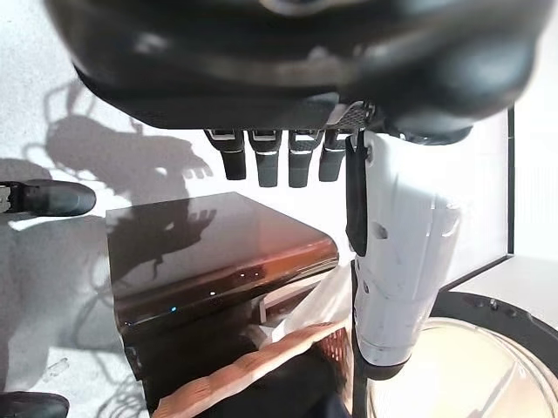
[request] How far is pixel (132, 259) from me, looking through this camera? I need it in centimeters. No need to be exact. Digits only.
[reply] 33
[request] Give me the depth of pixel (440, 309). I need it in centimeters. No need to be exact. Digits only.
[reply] 52
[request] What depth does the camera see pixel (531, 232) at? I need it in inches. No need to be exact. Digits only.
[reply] 56
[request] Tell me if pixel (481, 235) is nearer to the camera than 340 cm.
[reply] yes
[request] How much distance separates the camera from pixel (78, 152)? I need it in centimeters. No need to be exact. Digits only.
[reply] 50
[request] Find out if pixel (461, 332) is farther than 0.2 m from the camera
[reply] yes
